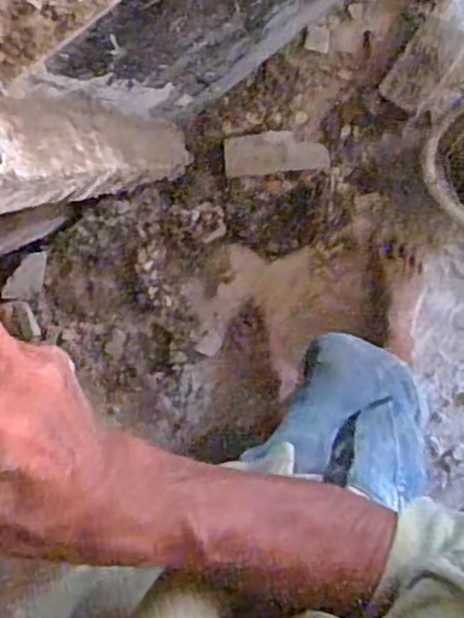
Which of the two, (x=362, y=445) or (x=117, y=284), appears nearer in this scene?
(x=362, y=445)

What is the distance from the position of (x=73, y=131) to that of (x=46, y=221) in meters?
0.616

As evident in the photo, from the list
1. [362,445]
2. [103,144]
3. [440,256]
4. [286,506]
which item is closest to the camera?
[286,506]

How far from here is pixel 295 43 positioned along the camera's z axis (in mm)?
1229

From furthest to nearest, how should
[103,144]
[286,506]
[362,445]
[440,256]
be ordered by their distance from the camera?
[440,256] → [103,144] → [362,445] → [286,506]

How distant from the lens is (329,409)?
0.690 m

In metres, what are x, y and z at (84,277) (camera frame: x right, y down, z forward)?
(-0.279, -0.066, 1.334)

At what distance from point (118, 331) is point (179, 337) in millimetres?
117

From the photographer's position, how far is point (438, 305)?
129.2cm

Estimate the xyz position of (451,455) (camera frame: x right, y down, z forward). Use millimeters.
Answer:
(408, 258, 1369)

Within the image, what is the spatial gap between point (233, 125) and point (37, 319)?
51.7 centimetres

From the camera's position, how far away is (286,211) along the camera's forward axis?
50.48 inches

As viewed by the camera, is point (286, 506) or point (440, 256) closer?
point (286, 506)

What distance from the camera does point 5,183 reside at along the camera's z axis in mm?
547

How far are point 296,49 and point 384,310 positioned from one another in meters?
0.506

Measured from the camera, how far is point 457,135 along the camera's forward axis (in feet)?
3.783

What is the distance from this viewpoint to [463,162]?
1.219 m

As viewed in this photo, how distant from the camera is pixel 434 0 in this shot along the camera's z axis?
1178 mm

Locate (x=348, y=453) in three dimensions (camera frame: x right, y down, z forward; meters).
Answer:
(0.104, 0.122, 0.659)

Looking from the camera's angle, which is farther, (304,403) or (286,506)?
(304,403)

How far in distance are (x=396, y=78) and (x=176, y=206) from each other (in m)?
0.476

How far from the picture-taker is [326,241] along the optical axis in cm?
128.4

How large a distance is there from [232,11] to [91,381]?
30.78 inches
